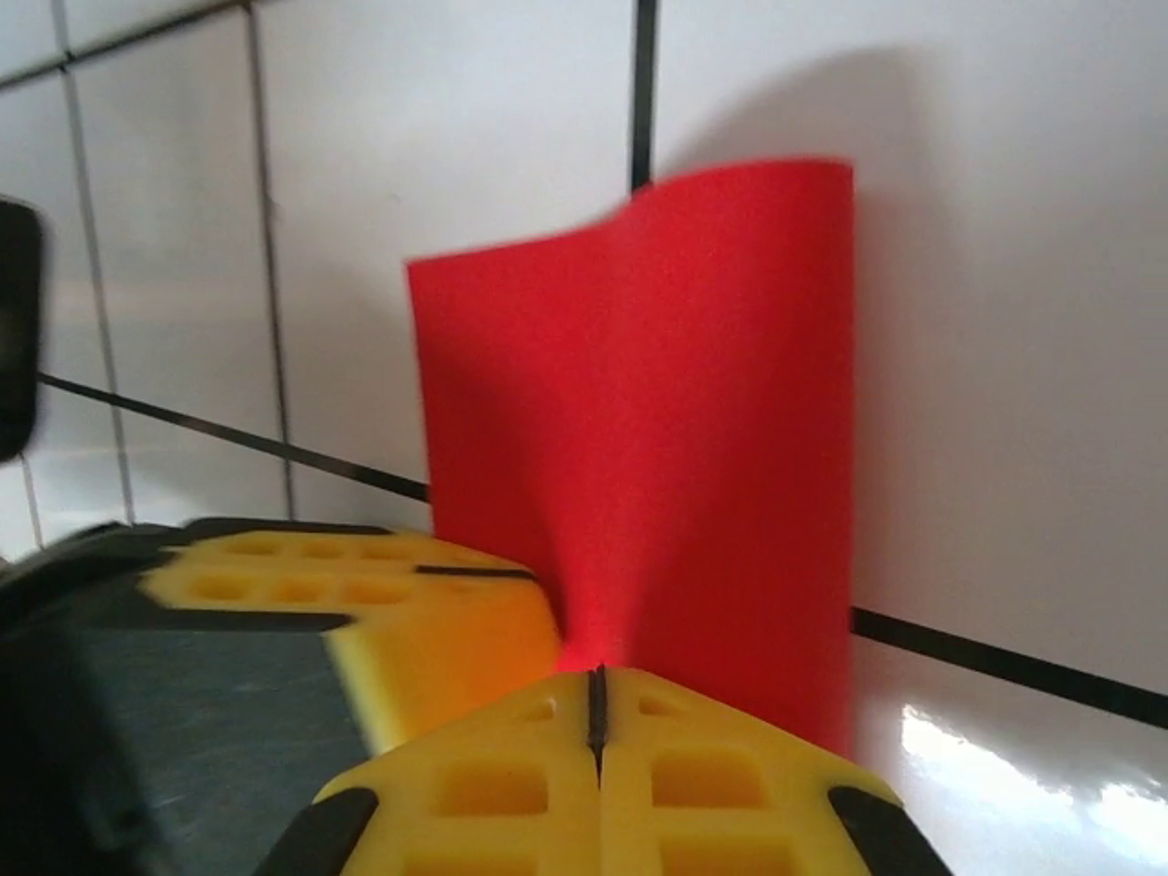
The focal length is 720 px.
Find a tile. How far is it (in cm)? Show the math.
Location: (165, 101)
Endpoints: (159, 39), (191, 412)
Apparent span = √((191 - 159)² + (412 - 39)²) = 374 px
Physical span ≈ 9.5 cm
Depth = focal length · physical span / apparent span = 720 · 9.5 / 374 = 18.3 cm
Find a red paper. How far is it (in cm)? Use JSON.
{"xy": [639, 393], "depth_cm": 9.9}
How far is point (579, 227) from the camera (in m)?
0.113
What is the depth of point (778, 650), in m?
0.093
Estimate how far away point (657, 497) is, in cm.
9.9
